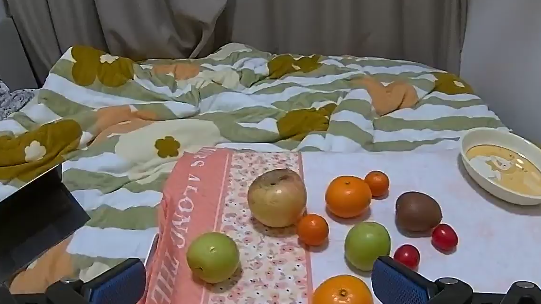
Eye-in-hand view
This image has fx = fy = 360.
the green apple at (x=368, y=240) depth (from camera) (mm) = 360
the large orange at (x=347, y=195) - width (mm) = 59
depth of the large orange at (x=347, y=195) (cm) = 42.2
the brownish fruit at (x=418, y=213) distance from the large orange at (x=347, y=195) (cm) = 9.1
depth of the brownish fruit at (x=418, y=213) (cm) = 39.7
